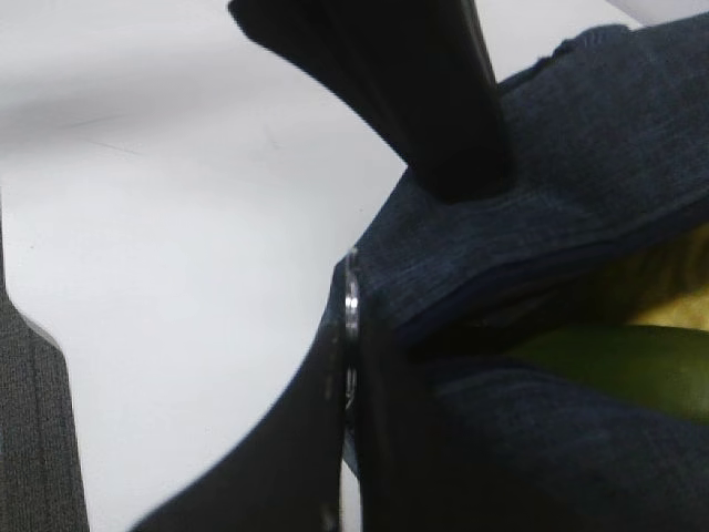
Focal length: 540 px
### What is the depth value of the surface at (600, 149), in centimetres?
Approximately 12.4 cm

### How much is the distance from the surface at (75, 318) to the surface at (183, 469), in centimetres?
Approximately 11.5 cm

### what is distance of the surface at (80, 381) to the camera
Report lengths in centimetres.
Approximately 28.6 cm

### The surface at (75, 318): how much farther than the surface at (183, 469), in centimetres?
Approximately 5.5 cm

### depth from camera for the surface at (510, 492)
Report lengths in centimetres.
Approximately 6.2 cm

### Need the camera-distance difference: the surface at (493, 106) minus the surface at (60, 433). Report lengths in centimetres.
Approximately -94.2 cm

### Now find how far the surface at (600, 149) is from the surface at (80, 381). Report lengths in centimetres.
Approximately 27.3 cm

